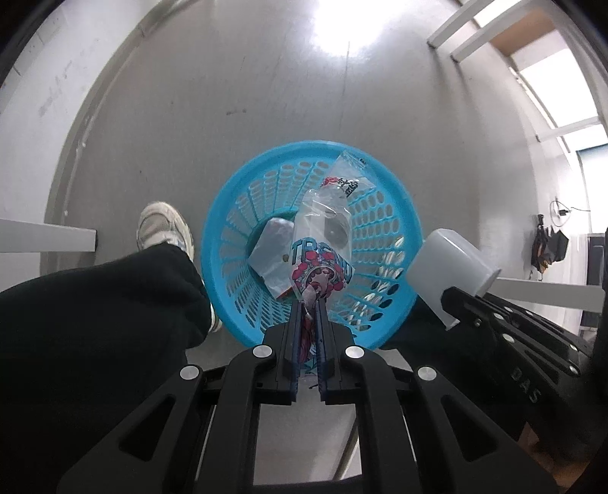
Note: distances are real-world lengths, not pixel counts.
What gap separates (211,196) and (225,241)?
230 mm

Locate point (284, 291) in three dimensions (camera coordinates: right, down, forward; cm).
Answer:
(-4.1, 7.2, 42.7)

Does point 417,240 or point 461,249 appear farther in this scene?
point 417,240

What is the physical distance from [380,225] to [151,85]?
663 millimetres

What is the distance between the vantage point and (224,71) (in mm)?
442

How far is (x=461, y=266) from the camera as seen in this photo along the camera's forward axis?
128 mm

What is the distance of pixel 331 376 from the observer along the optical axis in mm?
68

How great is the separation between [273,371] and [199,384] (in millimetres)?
26

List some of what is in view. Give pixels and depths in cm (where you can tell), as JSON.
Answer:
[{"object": "blue perforated trash basket", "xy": [227, 243]}, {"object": "white plastic cup", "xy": [448, 266], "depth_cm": 13.7}, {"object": "clear snack wrapper", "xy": [323, 243]}, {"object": "crumpled silver-white wrapper", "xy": [272, 258], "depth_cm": 42.9}, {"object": "pale shoe", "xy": [163, 227], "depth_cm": 36.0}]

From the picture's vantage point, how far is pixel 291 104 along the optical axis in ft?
1.585

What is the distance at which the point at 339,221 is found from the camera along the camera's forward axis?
6.62 inches

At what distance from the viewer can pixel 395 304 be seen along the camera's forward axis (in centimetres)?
28.3

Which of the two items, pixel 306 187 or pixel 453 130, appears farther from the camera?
pixel 453 130

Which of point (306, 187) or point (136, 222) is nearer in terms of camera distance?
point (306, 187)

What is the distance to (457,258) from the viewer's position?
0.432ft

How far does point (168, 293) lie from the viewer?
0.729 ft

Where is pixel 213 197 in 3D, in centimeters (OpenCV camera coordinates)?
(-19.1, -11.3, 44.5)

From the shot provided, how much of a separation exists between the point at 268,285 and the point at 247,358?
36.8 centimetres
